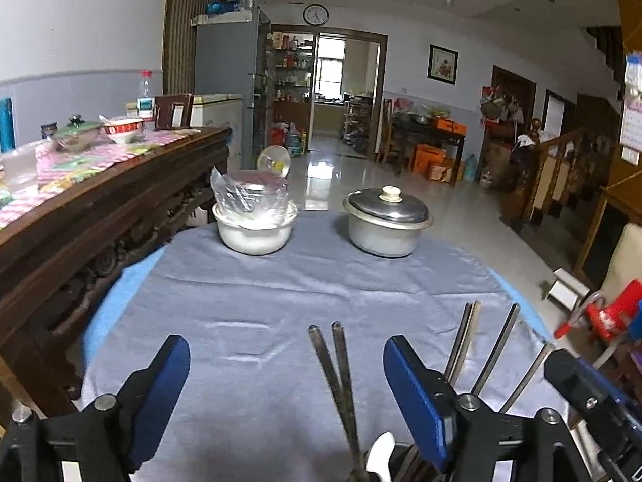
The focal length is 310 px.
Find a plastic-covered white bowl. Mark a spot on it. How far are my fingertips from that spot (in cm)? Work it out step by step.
Where the fingertips would meet: pixel (283, 338), depth ≈ 13.1 cm
Plastic-covered white bowl: pixel (246, 241), depth ≈ 62.9 cm
Forward = object depth - fingertip depth = 62.9 - 13.1 = 49.8 cm
Right of the fingertips ≈ -7.6 cm
Down from the fingertips ≈ -6.9 cm
Total distance = √(forward² + right² + down²) = √(49.8² + (-7.6)² + (-6.9)²) = 50.8 cm
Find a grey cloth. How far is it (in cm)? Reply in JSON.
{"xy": [243, 476], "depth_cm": 26.7}
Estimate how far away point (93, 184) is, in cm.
42.4
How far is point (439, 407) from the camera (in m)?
0.072
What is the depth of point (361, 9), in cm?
340.9
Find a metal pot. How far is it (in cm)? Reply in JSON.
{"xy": [386, 220], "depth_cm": 63.0}
